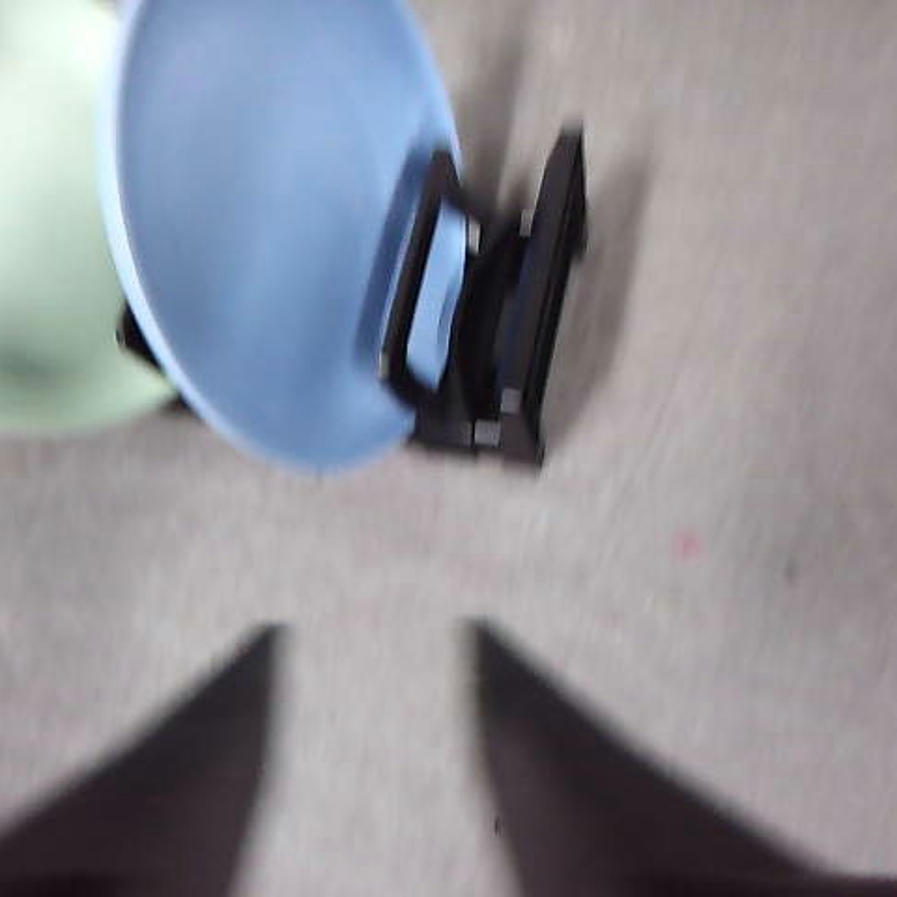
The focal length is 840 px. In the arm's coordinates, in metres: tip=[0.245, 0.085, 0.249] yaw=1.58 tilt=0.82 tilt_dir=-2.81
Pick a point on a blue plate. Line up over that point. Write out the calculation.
Blue plate: pixel (270, 225)
Spot straight below the gripper: (556, 743)
Offset right in the image ≈ -0.076 m
Offset up in the image ≈ 0.172 m
Image right, in the arm's axes = (cos(yaw), sin(yaw)) = (cos(1.58), sin(1.58)) = (-0.009, 1.000)
Image up, in the arm's axes = (-sin(yaw), cos(yaw)) = (-1.000, -0.009)
Move = offset right * image right + offset up * image up = -0.076 * (-0.009, 1.000) + 0.172 * (-1.000, -0.009) = (-0.171, -0.078) m
Target = tip + move = (0.245, 0.085) + (-0.171, -0.078) = (0.074, 0.007) m
Distance to move = sqrt((-0.171)^2 + (-0.078)^2) = 0.188 m
Lined up to begin with (within 0.02 m)? 0.188 >= 0.02, so no
